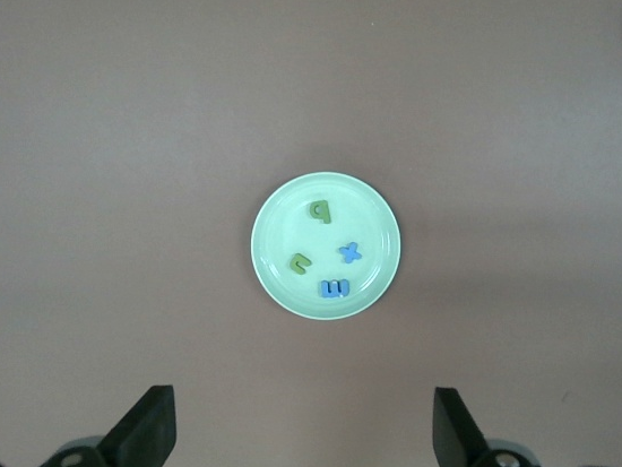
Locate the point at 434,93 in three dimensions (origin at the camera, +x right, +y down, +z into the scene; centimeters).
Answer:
(16.5, -18.7, 58.2)

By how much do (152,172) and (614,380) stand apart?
73.4 cm

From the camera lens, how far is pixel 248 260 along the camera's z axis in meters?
0.616

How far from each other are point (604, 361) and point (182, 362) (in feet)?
2.040

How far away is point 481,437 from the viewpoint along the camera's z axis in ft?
0.376

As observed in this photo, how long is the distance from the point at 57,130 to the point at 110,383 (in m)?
0.363

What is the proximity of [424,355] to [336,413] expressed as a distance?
0.157 m

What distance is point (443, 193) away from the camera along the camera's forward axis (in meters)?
0.597

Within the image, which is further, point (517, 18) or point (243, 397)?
point (243, 397)

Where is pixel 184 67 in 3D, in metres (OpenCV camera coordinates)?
(-0.165, -0.218, 0.588)

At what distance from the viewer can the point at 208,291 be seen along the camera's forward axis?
623 millimetres

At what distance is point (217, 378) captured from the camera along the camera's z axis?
640mm

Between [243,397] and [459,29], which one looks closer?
[459,29]

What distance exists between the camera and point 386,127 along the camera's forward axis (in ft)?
1.932

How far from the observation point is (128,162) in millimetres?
605

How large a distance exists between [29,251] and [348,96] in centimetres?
48.9

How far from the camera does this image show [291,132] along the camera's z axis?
0.594 m

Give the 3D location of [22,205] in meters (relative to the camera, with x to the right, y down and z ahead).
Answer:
(-0.395, -0.038, 0.616)

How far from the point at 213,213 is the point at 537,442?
0.593 metres

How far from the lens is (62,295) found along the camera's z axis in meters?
0.630
